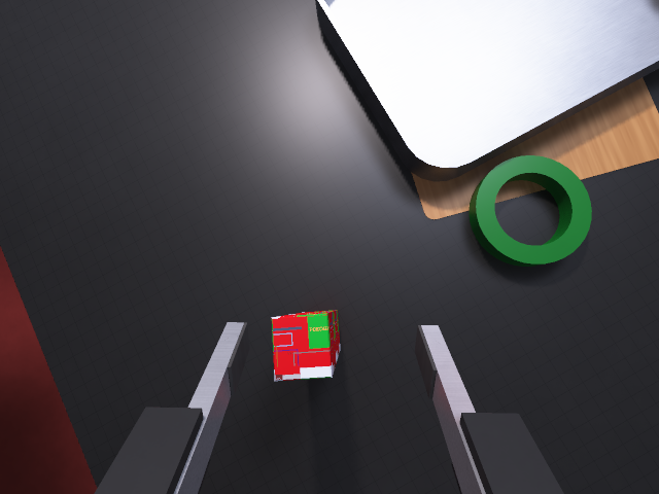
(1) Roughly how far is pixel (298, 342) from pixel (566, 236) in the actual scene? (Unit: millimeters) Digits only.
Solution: 295
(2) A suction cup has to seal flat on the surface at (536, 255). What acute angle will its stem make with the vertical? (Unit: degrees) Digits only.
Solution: 0
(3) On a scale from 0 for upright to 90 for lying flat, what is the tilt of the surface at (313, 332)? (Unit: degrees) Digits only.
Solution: 90
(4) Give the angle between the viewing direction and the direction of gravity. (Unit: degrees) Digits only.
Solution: 9
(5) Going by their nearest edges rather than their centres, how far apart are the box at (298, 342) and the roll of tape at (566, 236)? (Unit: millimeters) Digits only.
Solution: 167
